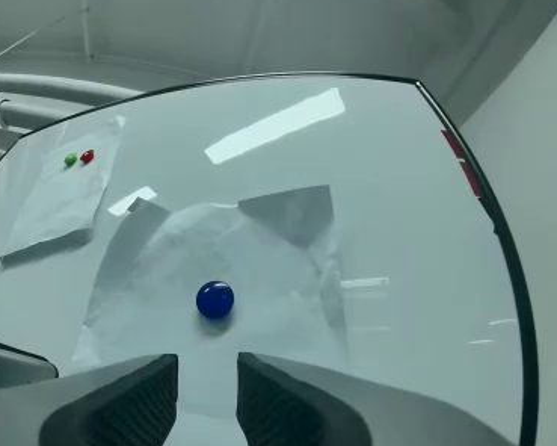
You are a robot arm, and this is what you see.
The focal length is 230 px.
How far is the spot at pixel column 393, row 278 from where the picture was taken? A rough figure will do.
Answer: 18 cm
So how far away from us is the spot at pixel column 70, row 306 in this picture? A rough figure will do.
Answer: 15 cm
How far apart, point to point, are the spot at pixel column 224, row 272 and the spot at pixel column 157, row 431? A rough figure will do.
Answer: 13 cm
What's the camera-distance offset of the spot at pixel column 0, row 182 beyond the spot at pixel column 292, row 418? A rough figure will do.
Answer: 27 cm
